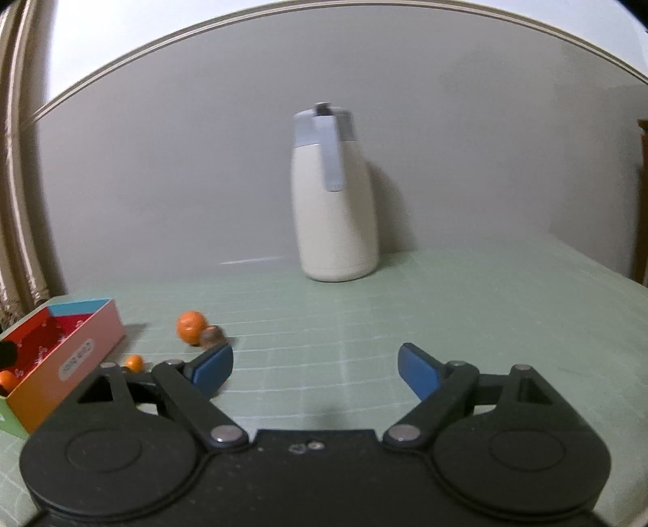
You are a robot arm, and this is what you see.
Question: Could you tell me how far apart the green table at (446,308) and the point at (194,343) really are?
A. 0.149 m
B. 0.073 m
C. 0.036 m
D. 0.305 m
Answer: D

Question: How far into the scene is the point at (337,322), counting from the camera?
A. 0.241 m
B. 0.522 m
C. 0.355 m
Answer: C

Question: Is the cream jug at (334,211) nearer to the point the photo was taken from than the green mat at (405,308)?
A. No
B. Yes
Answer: A

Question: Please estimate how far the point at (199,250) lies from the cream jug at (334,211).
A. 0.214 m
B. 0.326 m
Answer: B

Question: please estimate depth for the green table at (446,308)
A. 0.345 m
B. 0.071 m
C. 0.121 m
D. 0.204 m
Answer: A

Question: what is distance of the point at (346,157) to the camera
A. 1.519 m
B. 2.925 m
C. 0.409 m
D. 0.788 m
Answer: C

